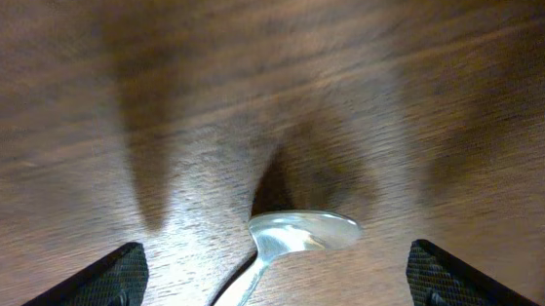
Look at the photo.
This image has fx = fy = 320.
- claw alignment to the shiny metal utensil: right: 4 mm, up: 5 mm
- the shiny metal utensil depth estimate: 98 mm
